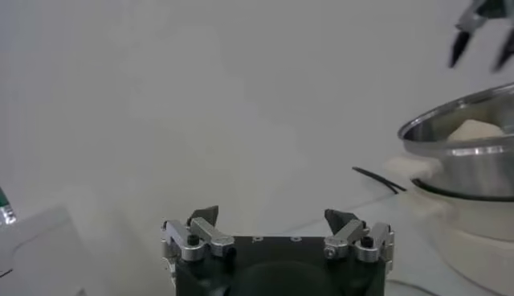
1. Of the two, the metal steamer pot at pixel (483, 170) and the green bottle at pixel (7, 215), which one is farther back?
the green bottle
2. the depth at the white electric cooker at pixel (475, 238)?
13.5 inches
